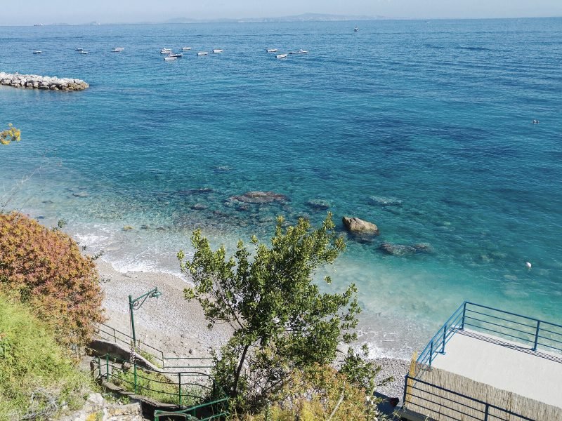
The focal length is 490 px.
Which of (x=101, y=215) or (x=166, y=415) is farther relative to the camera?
(x=101, y=215)

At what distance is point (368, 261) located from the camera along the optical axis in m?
33.2

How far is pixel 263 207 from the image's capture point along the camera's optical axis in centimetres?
4069

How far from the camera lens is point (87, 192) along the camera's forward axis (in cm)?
4391

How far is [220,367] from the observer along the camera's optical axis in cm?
1478

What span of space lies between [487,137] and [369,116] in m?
16.7

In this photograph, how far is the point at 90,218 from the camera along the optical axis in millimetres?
38938

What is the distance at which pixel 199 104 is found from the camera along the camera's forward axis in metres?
77.6

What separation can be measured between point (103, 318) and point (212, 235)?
1773 cm

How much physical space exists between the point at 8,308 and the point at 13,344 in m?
1.68

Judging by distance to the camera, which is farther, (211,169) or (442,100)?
(442,100)

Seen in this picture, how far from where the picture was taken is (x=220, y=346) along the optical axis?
971 inches

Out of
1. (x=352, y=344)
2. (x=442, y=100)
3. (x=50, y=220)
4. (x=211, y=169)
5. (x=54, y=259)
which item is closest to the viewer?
(x=54, y=259)

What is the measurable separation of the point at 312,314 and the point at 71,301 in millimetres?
9004

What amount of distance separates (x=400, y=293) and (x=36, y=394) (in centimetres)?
2235

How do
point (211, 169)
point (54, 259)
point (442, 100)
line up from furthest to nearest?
1. point (442, 100)
2. point (211, 169)
3. point (54, 259)

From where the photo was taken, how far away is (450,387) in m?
14.6

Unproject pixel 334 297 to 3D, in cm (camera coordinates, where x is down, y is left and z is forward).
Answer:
(254, -154, 1410)

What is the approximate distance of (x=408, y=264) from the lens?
108 feet

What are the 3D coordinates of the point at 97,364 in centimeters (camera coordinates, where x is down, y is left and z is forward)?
(592, 702, 1866)

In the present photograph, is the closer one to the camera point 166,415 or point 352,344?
point 166,415

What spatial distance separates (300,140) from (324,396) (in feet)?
156

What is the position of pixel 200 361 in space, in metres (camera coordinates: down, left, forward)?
(7.07, 3.77, 22.81)
